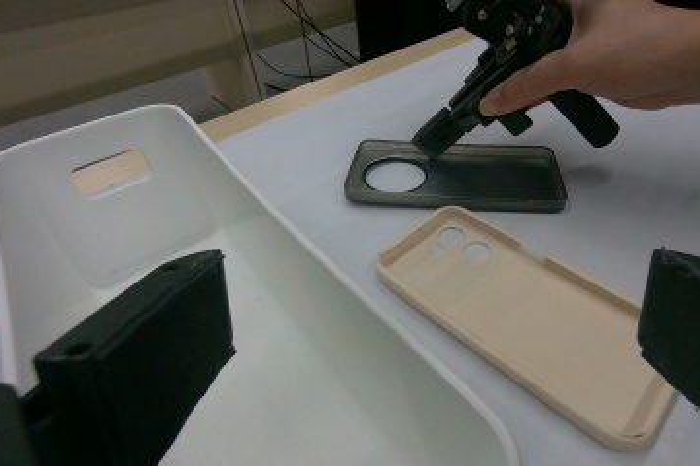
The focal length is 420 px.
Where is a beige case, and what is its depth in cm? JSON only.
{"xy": [547, 325], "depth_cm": 23.5}
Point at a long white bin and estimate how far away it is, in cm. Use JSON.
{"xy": [329, 393], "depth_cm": 21.0}
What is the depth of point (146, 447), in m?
0.063
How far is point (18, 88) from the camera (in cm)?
125.4
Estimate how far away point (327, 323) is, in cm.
18.1
